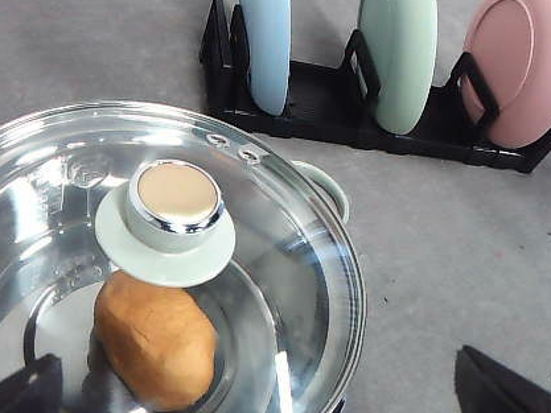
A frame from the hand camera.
Any pink plate in view?
Answer:
yes
So which is further, point column 260, row 331 or the orange-brown potato? Reply in plain English.
Answer:
Farther: point column 260, row 331
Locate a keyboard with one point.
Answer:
I don't see any keyboard in this image.
